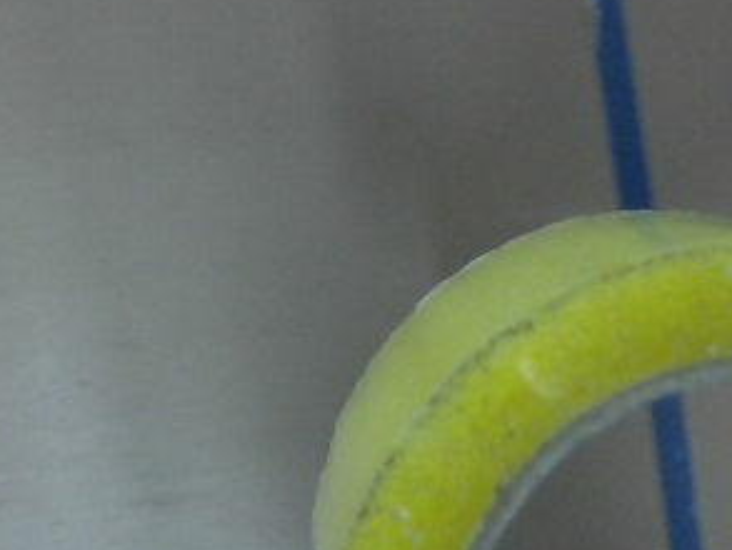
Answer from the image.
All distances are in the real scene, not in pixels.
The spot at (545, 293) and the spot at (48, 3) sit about 22 centimetres from each other.
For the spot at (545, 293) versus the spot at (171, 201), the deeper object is the spot at (171, 201).
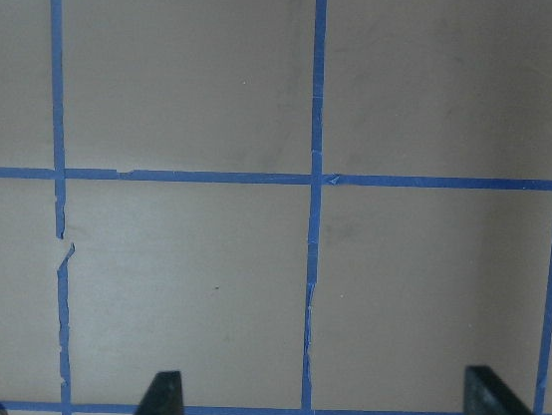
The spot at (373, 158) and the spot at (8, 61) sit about 35 centimetres from each other.
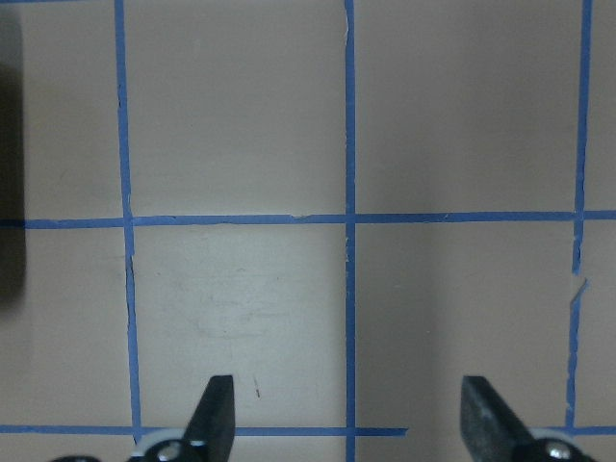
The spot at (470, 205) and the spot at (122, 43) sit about 40 centimetres from each other.
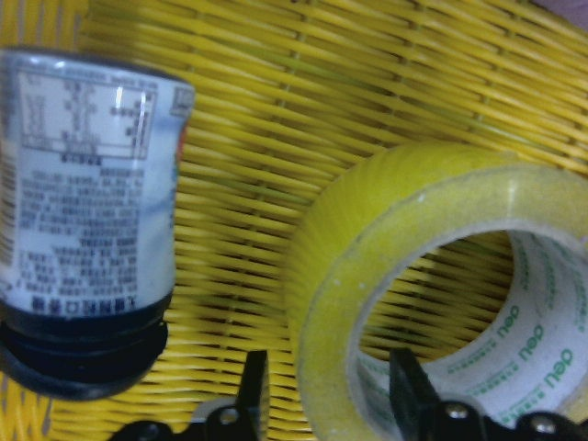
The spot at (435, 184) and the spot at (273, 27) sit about 8 centimetres from each other.
